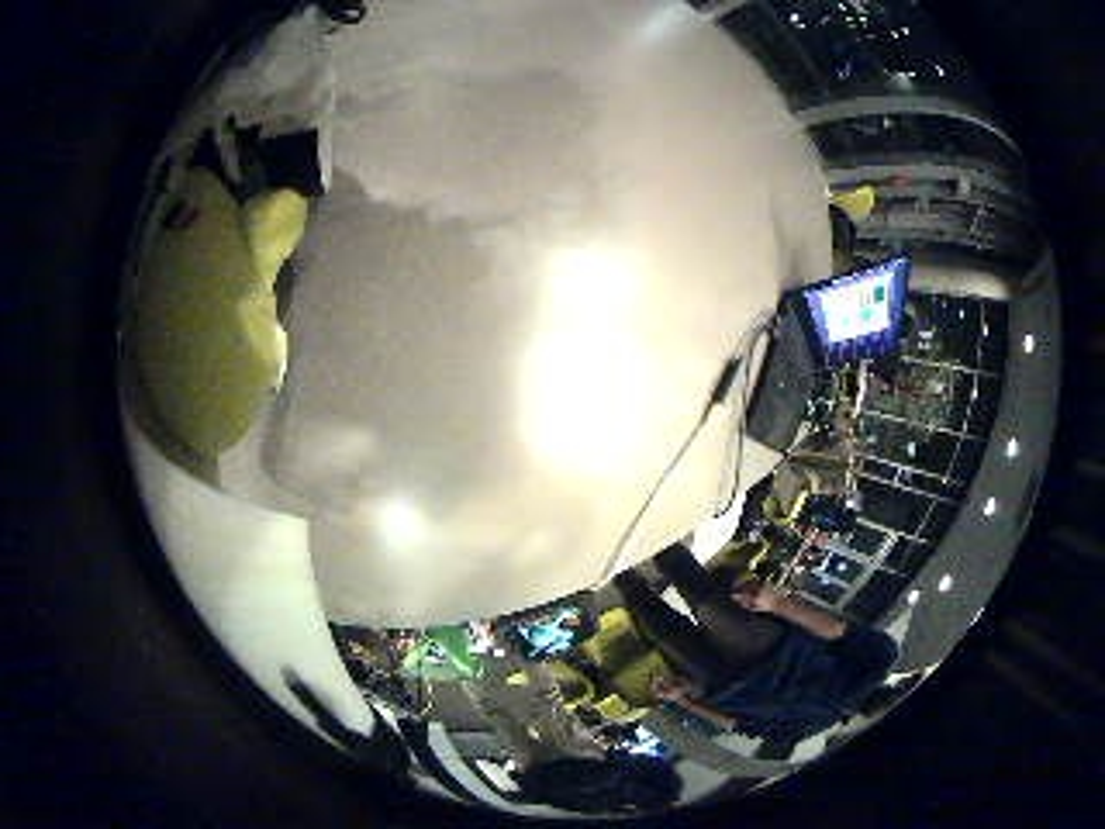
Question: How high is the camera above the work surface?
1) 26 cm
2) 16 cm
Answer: 2

